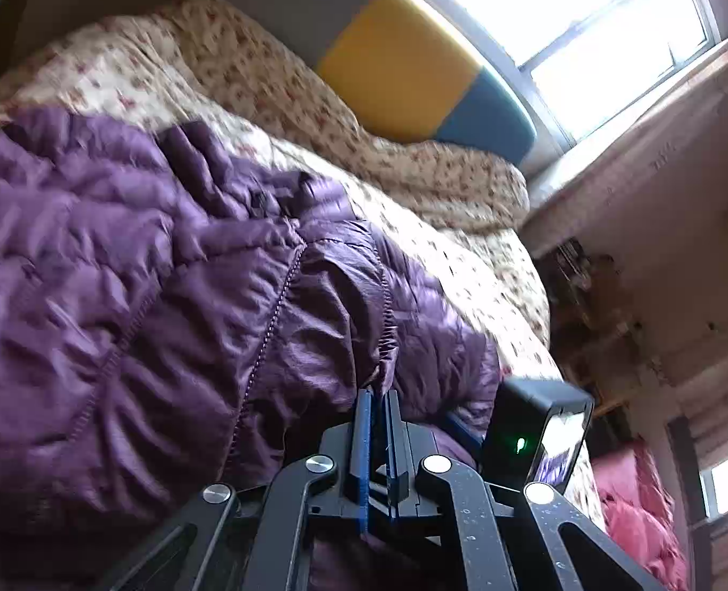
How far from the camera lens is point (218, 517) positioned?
0.05m

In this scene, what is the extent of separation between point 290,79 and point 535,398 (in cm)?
77.0

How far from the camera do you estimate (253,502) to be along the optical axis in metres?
0.07

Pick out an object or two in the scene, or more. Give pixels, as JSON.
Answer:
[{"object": "bright window", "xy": [589, 28]}, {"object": "jacket", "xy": [382, 337]}]

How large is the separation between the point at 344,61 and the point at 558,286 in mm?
1466

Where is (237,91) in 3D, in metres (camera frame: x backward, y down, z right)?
(-0.617, -0.482, -0.297)

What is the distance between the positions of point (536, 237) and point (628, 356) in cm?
108.2

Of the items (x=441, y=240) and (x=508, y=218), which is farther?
(x=508, y=218)

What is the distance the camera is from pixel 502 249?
3.213ft

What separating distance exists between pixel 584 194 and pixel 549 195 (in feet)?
0.59

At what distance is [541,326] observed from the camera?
842mm

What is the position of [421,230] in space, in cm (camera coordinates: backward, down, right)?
(-67.2, -13.7, 11.9)

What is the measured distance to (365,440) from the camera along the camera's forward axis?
0.09m

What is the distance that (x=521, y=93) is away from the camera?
1010mm

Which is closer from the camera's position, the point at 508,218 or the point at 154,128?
the point at 154,128

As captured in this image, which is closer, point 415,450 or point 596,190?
point 415,450

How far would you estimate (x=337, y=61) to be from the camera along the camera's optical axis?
0.65m

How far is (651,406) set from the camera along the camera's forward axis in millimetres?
1618
